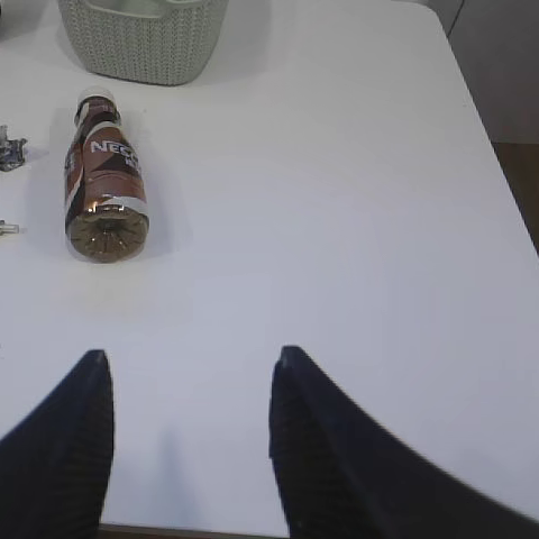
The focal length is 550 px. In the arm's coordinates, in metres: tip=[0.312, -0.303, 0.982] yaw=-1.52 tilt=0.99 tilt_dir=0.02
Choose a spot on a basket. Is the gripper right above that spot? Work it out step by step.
Basket: pixel (154, 42)
Spot straight below the gripper: (164, 504)
Error right in the image: about -0.014 m
Error up in the image: about 0.375 m
Image right, in the arm's axes = (cos(yaw), sin(yaw)) = (cos(-1.52), sin(-1.52)) = (0.051, -0.999)
Image up, in the arm's axes = (-sin(yaw), cos(yaw)) = (0.999, 0.051)
Move = error right * image right + error up * image up = -0.014 * (0.051, -0.999) + 0.375 * (0.999, 0.051) = (0.374, 0.033) m
Target = tip + move = (0.312, -0.303) + (0.374, 0.033) = (0.686, -0.270) m
Distance to move = sqrt(0.374^2 + 0.033^2) = 0.375 m
Lined up (within 0.02 m)? 0.375 >= 0.02, so no
